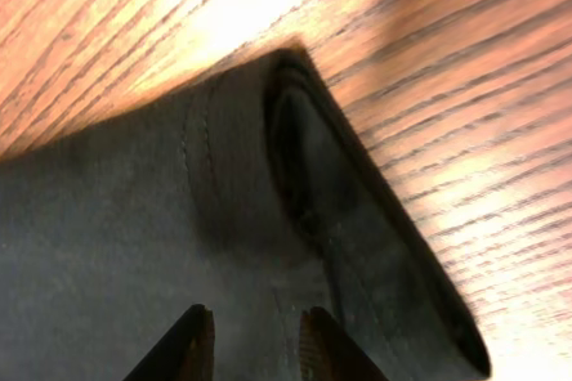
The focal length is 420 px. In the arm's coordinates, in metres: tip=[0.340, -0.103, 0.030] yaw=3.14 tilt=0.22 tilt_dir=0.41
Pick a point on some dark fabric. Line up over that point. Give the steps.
Dark fabric: pixel (211, 202)
Going straight down, the gripper lands at: (277, 238)
Error right in the picture ≈ -0.019 m
Error up in the picture ≈ 0.010 m
Picture right, in the arm's axes = (cos(yaw), sin(yaw)) = (cos(3.14), sin(3.14)) = (-1.000, 0.002)
Picture up, in the arm's axes = (-sin(yaw), cos(yaw)) = (-0.002, -1.000)
Move = error right × picture right + error up × picture up = -0.019 × (-1.000, 0.002) + 0.010 × (-0.002, -1.000) = (0.019, -0.010) m
New position = tip + move = (0.340, -0.103) + (0.019, -0.010) = (0.359, -0.113) m
Length of the move = √(0.019² + (-0.010)²) = 0.021 m
Lined up to begin with (within 0.02 m)? 0.021 ≥ 0.02, so no
